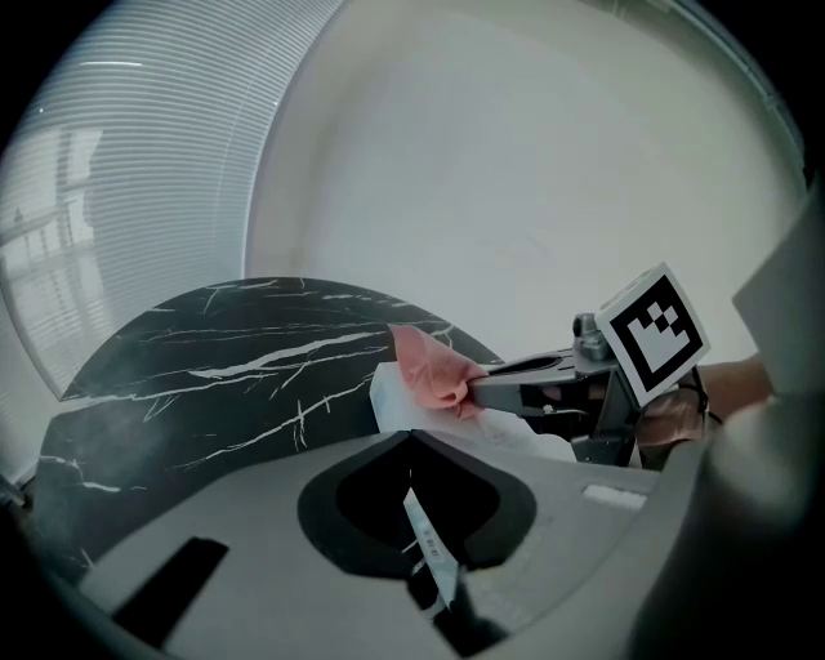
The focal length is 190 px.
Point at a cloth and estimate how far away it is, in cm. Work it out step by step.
Location: (429, 366)
Edge pixels: (415, 401), (447, 346)
Span in pixels = sqrt((447 - 415)^2 + (401 - 346)^2) = 64 px
Real span: about 6.3 cm
Depth = focal length * real span / span in pixels = 190 * 6.3 / 64 = 18.7 cm
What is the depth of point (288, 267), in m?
1.024
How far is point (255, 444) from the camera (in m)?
0.136
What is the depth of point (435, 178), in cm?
65.9
